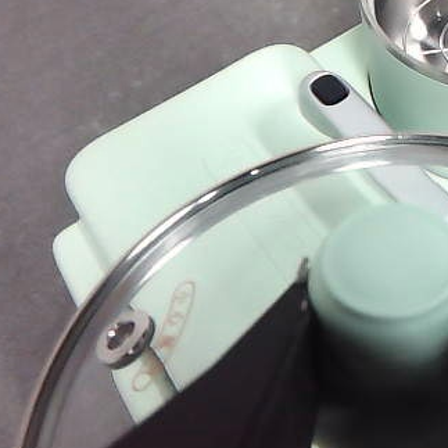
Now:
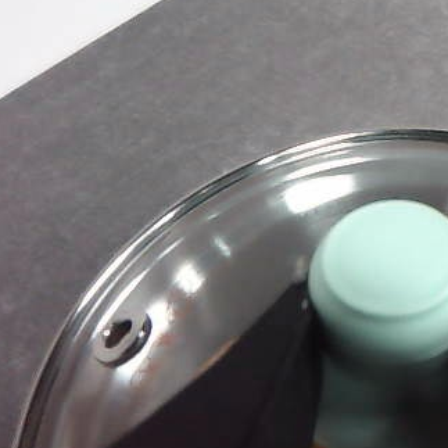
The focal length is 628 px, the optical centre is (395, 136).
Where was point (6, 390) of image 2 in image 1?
[267, 16]
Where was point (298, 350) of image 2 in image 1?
on the gripper
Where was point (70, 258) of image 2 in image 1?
out of view
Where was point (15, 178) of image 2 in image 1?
out of view
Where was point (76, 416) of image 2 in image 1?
moved
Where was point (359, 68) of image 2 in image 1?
out of view
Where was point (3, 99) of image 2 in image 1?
out of view
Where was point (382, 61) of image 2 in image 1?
out of view
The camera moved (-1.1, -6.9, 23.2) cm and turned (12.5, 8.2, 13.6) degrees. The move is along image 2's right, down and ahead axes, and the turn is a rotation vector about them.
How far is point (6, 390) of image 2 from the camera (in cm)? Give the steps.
Match in image 1: (267, 16)
Lens distortion: small
Without the rotation = (267, 16) rotated by (-12.5, -8.2, -13.6) degrees = (163, 196)
Shift in y = 196 - 390 = -194 px
Pixels from centre = 196 - 136 = 60 px
Depth = (focal length · move down - pixels from centre · move ahead) / shift = (628 · (-6.9) - 60 · 23.2) / (-194) = (-4333.2 - 1392) / (-194) = -5725.2 / (-194) = 29.5 cm
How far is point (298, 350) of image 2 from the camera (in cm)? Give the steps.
Match in image 1: it moves with the camera, so can't triangulate
Estimated depth ≈ 8.9 cm
